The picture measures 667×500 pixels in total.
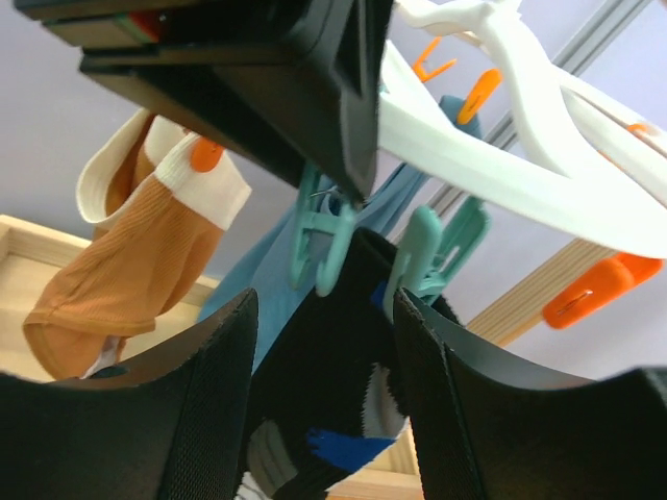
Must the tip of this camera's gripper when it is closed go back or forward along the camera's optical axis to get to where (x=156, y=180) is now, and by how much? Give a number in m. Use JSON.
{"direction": "forward", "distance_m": 0.039}

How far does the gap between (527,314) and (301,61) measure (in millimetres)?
439

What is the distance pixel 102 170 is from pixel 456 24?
0.234 metres

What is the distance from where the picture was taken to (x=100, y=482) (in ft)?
0.172

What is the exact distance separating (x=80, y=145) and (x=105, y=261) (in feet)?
1.092

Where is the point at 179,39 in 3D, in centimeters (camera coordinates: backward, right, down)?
(-7.1, -2.6, -3.7)

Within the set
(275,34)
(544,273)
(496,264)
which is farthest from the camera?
(496,264)

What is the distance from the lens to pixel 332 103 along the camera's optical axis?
77mm

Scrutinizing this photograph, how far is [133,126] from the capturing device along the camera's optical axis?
0.209 m

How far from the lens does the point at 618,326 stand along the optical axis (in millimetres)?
486

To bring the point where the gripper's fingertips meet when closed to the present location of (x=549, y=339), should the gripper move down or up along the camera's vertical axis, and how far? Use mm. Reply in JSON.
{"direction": "down", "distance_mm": 105}

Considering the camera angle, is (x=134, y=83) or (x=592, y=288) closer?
(x=134, y=83)

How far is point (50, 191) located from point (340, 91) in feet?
1.776

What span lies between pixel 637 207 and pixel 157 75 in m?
0.164

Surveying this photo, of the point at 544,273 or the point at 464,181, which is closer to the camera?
the point at 464,181

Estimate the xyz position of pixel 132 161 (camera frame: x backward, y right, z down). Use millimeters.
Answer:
(-220, -107, -47)

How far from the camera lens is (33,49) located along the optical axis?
0.383 m

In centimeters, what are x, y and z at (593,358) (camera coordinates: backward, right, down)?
(-50.4, 33.4, 14.0)

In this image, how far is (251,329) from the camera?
13.2cm

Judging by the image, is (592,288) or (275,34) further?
(592,288)

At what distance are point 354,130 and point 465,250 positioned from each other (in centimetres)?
6.2

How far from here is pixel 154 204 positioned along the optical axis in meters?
0.195

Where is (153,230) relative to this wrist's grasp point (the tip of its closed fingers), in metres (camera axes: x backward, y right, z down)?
(-0.055, -0.088, -0.029)

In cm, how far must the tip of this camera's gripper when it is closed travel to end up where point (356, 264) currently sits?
2.4

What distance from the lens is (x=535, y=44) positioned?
0.684ft

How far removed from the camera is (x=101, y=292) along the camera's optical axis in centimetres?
21.6

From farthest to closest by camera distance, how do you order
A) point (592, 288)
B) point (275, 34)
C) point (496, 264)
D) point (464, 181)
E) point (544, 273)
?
point (496, 264), point (544, 273), point (592, 288), point (464, 181), point (275, 34)
